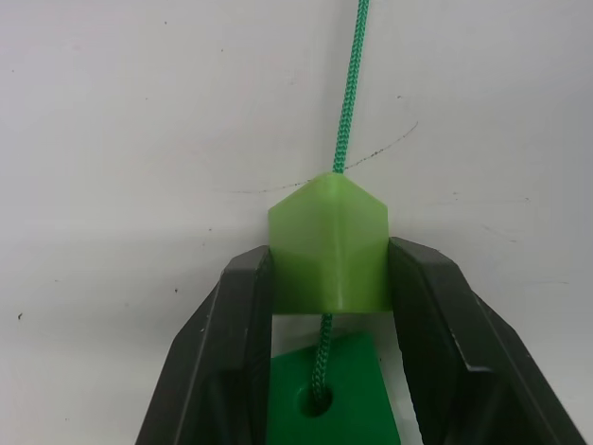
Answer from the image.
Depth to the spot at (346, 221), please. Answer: Looks like 8.5 centimetres.
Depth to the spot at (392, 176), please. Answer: Looks like 10.4 centimetres.
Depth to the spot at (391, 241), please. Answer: Looks like 9.2 centimetres.
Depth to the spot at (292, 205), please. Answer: Looks like 9.4 centimetres.
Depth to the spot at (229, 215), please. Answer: Looks like 11.1 centimetres.
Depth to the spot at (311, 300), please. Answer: Looks like 8.3 centimetres.
